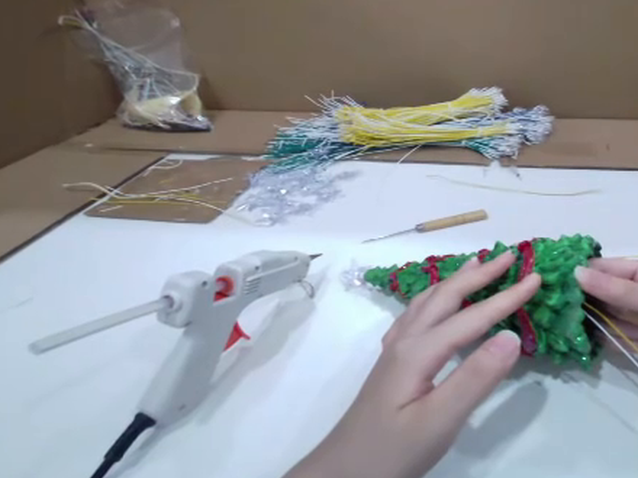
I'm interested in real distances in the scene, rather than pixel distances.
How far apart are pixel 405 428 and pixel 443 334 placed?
5.0 cm

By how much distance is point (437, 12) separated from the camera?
50.7cm

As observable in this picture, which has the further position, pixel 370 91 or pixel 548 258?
pixel 370 91

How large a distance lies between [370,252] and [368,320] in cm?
7.2

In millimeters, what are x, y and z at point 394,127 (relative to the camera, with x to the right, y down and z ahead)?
(86, -172, 517)

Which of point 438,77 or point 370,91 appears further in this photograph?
point 370,91

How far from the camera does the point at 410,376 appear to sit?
228 mm

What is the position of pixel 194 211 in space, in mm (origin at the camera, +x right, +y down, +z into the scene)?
(-123, -41, 514)

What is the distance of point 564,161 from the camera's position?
484mm

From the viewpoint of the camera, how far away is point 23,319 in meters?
0.42

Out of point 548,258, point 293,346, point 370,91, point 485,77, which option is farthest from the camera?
point 370,91

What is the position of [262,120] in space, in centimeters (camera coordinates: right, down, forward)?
(-8.7, -23.7, 69.9)

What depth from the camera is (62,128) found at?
71.0cm

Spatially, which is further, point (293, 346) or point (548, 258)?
point (293, 346)

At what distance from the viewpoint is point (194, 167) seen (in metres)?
0.59

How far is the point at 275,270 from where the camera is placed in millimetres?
331

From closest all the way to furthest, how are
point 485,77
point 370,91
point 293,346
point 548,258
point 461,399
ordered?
point 461,399 → point 548,258 → point 293,346 → point 485,77 → point 370,91

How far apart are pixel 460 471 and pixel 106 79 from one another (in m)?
0.78

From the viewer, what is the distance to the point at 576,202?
0.42 metres

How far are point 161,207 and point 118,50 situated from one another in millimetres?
400

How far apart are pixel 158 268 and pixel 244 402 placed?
18.1cm

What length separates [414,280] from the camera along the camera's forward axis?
0.33 metres

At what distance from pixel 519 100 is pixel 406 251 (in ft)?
1.22
